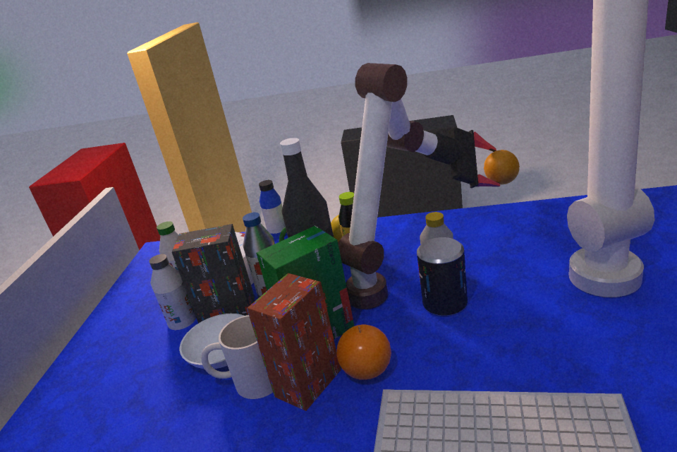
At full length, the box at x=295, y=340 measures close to 177 millimeters.
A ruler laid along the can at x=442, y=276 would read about 126 millimeters.
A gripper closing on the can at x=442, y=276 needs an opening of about 71 millimeters.
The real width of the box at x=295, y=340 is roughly 102 millimeters.
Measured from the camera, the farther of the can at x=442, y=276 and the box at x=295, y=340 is the can.
